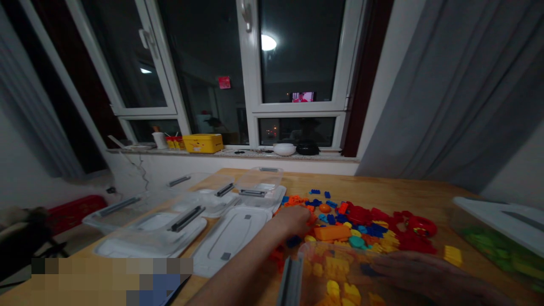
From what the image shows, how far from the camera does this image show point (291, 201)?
1.815 ft

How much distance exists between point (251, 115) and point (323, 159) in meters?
0.604

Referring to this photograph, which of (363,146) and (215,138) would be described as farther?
(215,138)

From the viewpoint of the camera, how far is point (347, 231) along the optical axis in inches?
14.92

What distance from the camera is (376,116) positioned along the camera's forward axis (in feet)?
2.177

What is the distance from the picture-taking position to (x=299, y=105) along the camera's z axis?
32.71 inches

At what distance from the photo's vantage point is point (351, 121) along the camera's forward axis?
72.2cm

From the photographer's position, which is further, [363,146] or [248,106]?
[248,106]

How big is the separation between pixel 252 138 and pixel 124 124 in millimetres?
1115

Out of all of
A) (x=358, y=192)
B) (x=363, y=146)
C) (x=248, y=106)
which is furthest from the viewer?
(x=248, y=106)

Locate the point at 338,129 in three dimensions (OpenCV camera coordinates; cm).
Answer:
(39.9, -20.3, 86.5)

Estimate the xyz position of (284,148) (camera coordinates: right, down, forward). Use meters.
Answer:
(0.053, -0.044, 0.830)

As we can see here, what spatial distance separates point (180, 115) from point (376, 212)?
1344 millimetres

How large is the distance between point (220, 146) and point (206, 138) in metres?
0.137

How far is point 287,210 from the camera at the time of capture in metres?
0.349

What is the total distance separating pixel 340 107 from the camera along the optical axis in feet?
2.624

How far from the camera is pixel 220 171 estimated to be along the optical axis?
859mm

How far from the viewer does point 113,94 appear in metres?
1.081

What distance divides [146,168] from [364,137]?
1.568 metres

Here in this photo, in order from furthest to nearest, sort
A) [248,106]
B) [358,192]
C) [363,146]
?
[248,106] > [363,146] > [358,192]

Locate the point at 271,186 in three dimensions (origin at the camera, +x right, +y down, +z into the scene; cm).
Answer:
(-2.1, 21.5, 67.0)

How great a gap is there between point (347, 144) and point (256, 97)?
0.666 m
